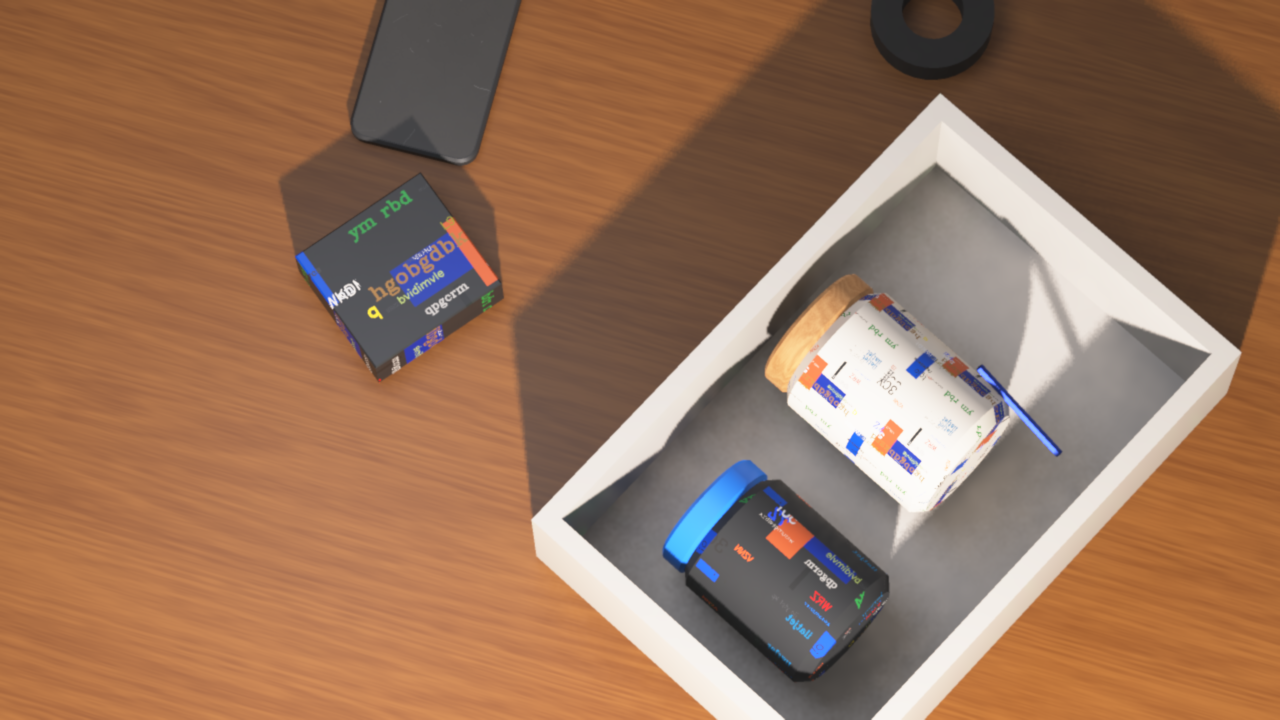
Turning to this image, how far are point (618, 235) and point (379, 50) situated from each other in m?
0.158

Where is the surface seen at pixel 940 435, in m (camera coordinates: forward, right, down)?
(2.493, 0.148, 0.037)

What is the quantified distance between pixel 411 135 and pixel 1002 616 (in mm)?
401

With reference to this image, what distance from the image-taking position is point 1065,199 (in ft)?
8.551

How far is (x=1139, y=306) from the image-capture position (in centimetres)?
253.4

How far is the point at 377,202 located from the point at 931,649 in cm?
36.2

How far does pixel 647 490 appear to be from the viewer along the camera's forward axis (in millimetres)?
2564

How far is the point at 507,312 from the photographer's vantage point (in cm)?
259.4

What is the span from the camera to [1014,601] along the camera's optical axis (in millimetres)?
2485

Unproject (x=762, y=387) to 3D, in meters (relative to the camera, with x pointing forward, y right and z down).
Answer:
(2.578, 0.062, 0.014)

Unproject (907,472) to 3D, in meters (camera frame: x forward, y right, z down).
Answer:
(2.502, 0.132, 0.056)

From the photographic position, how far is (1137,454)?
2.491 m

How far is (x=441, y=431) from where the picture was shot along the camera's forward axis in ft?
8.455

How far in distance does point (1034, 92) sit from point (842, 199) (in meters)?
0.151

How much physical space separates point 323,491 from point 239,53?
0.788 ft

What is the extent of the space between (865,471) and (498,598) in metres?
0.196

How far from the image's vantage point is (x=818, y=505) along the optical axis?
2.561m

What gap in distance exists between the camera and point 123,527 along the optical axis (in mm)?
2565
